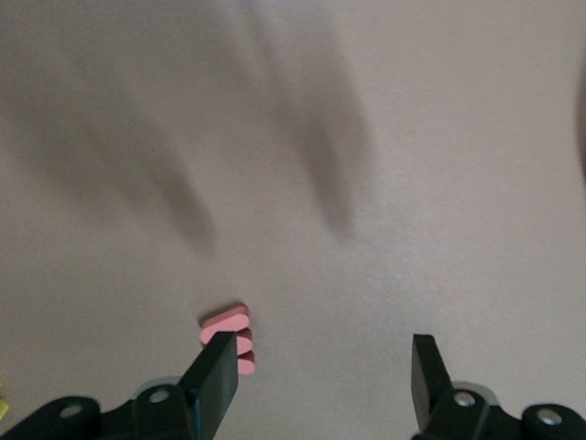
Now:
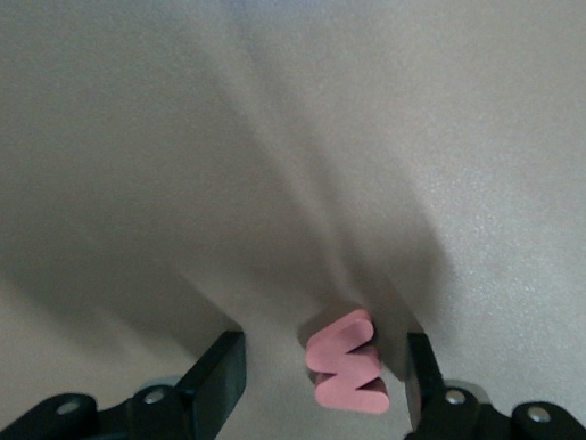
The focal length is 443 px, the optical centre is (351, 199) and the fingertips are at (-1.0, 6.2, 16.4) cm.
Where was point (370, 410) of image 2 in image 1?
[243, 372]
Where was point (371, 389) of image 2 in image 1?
[244, 358]
